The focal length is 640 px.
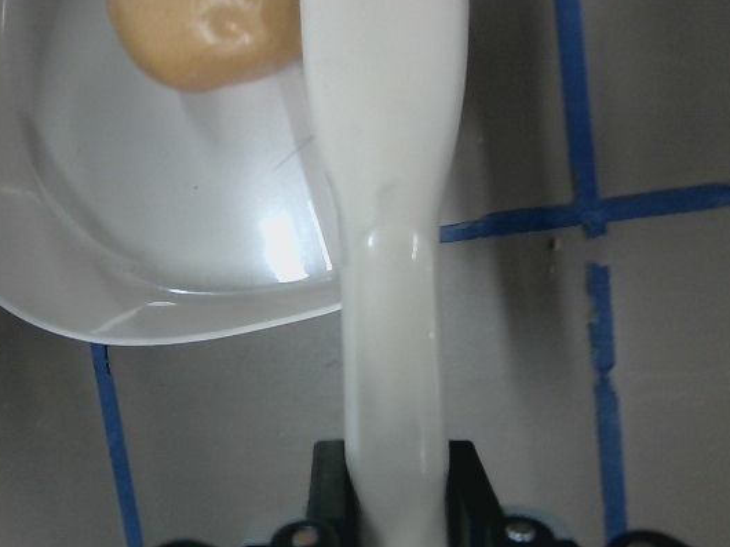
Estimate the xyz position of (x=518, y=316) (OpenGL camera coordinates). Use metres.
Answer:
(0.069, -0.019, -0.289)

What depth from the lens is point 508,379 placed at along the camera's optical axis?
11.60 inches

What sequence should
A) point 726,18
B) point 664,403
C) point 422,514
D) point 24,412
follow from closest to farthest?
point 422,514 → point 726,18 → point 664,403 → point 24,412

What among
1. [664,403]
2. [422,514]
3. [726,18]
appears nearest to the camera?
[422,514]

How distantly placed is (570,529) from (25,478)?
11.01 inches

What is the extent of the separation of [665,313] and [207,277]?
20.5 centimetres

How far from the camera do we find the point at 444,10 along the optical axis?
5.81 inches

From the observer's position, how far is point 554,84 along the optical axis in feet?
0.889

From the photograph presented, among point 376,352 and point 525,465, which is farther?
point 525,465

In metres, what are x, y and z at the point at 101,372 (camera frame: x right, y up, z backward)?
(-0.134, -0.051, -0.325)

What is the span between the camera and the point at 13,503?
34.5 centimetres

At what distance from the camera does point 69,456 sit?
1.102 feet

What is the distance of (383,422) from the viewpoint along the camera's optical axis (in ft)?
0.474

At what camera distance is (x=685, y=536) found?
0.967ft

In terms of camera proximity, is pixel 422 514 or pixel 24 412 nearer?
pixel 422 514

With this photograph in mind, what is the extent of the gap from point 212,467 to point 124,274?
0.349 ft

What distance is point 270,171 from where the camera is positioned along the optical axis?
0.928ft

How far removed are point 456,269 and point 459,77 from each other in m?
0.147

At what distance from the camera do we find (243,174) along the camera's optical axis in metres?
0.284

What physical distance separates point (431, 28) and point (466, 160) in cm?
13.7

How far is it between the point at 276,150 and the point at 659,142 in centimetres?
16.2

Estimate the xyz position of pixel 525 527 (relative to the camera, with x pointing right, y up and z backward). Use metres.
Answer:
(0.029, -0.045, -0.117)

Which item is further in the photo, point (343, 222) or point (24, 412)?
point (24, 412)
